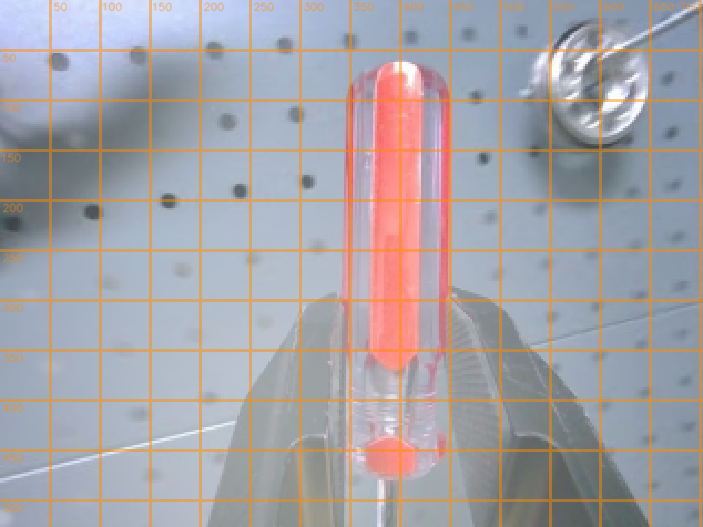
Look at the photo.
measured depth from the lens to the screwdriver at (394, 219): 0.09 metres
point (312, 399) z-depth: 0.06 metres
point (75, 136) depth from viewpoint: 0.16 metres
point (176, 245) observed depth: 0.18 metres
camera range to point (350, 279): 0.09 metres
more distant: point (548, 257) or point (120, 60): Point (548, 257)
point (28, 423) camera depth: 0.18 metres
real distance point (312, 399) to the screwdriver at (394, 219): 0.04 metres
